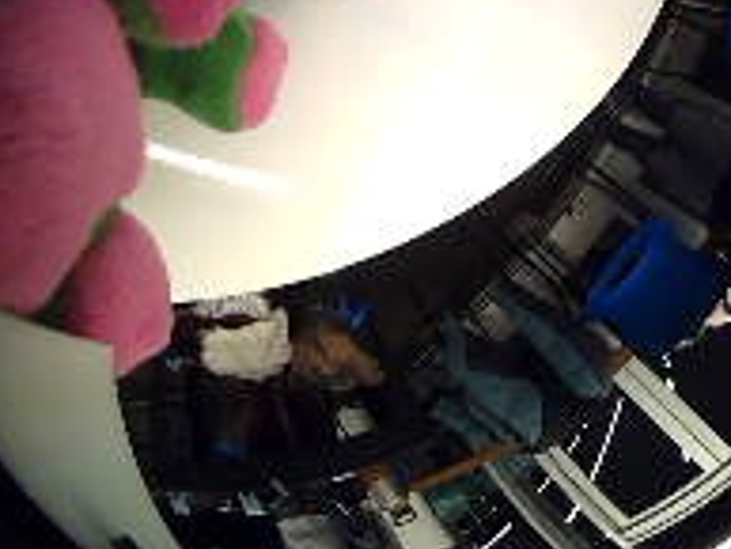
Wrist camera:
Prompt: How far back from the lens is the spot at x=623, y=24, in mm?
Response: 124 mm.

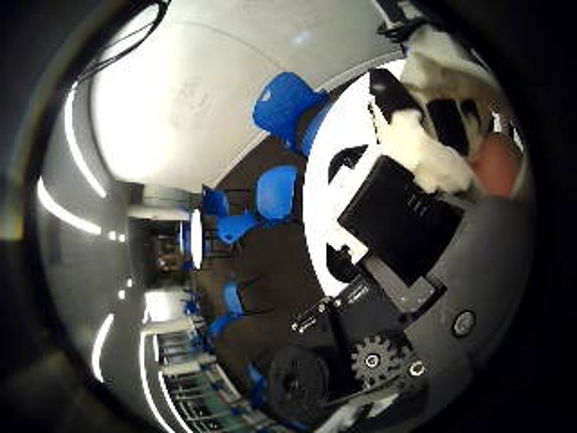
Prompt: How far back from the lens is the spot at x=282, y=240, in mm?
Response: 1771 mm.

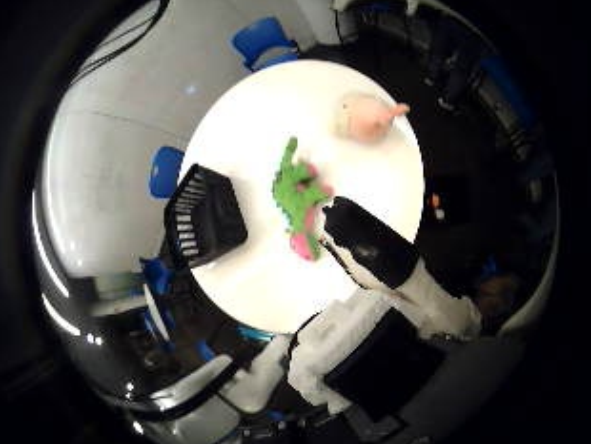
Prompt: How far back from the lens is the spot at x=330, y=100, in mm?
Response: 333 mm.

